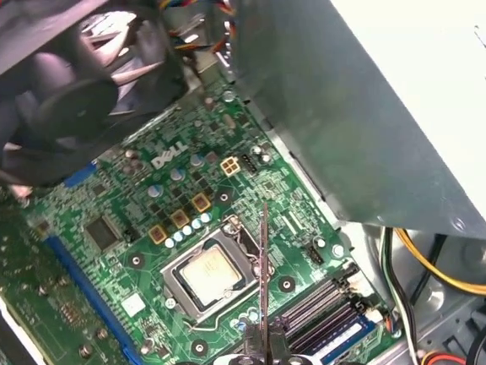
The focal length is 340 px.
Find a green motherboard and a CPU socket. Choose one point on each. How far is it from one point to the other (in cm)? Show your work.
Green motherboard: pixel (157, 221), depth ≈ 23.4 cm
CPU socket: pixel (212, 274), depth ≈ 22.8 cm
Offset across the image ≈ 5.3 cm
Depth offset = 23.4 - 22.8 = 0.6 cm
Total distance = sqrt(offset across the image^2 + depth offset^2) = sqrt(5.3^2 + 0.6^2) = 5.3 cm
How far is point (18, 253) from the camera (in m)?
0.187
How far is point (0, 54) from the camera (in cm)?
8.9
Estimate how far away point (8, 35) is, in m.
0.089
